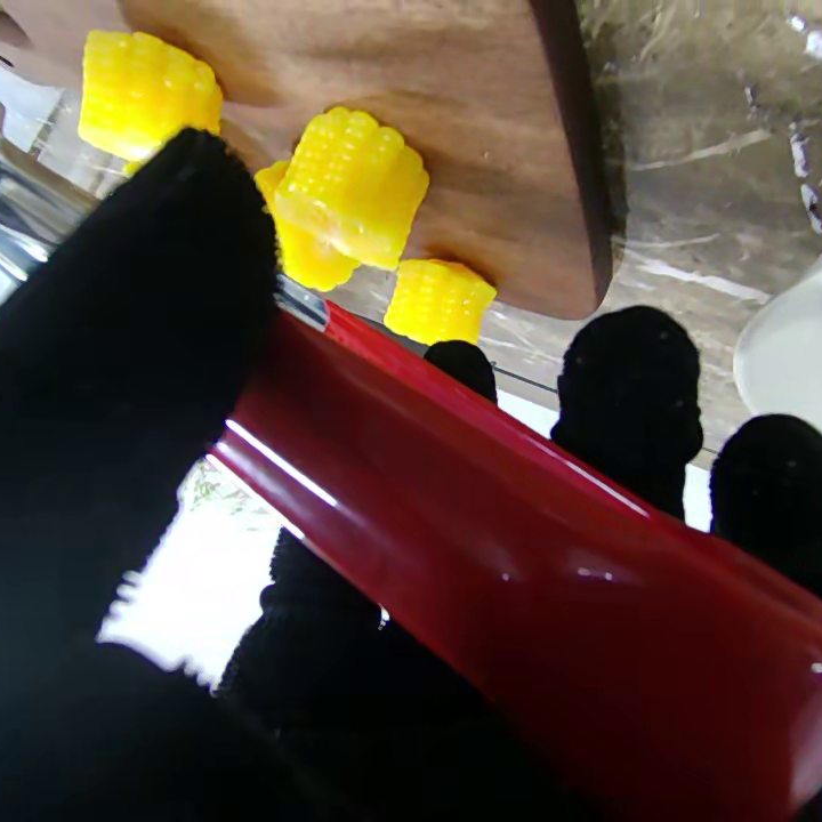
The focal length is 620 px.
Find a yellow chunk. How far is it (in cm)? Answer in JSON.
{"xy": [353, 190], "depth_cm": 19.6}
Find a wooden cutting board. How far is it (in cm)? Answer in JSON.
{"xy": [464, 70], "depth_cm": 15.5}
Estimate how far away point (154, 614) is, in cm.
67.6
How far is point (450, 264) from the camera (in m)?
0.27
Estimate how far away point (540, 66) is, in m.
0.14
